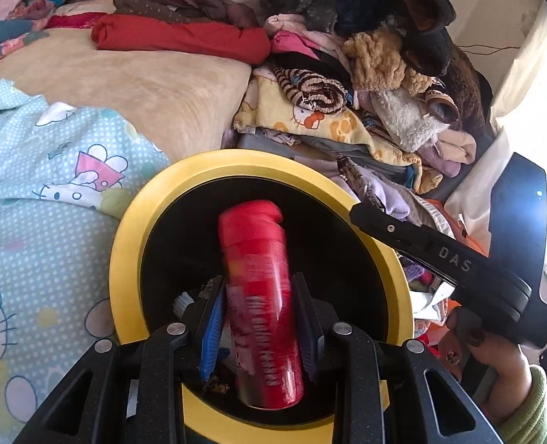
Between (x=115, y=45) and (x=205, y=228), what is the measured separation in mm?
585

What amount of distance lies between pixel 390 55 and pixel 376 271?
1.967 ft

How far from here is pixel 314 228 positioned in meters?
0.282

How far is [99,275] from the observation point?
0.462ft

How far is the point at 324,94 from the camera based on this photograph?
627 mm

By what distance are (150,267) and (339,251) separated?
203 millimetres

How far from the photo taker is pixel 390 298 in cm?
22.6

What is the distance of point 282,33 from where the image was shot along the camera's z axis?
57.1cm

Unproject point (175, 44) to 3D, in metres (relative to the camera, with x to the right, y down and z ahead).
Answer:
(-0.240, -0.456, 0.461)

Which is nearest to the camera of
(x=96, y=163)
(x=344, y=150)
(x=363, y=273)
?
(x=96, y=163)

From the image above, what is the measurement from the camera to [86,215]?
0.153 m

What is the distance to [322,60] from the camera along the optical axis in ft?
1.953

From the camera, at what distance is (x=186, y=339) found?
72 mm

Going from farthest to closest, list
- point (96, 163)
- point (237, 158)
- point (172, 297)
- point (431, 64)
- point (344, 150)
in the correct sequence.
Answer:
point (344, 150)
point (431, 64)
point (237, 158)
point (96, 163)
point (172, 297)

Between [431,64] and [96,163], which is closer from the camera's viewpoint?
[96,163]

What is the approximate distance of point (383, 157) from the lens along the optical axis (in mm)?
730

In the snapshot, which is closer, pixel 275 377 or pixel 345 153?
pixel 275 377

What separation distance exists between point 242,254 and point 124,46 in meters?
0.647

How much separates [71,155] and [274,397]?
0.240 m

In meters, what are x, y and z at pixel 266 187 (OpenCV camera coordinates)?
(-0.007, -0.037, 0.260)

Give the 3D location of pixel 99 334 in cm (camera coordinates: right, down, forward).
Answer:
(-11.8, 7.8, 12.3)

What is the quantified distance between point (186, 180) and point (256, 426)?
18.6cm
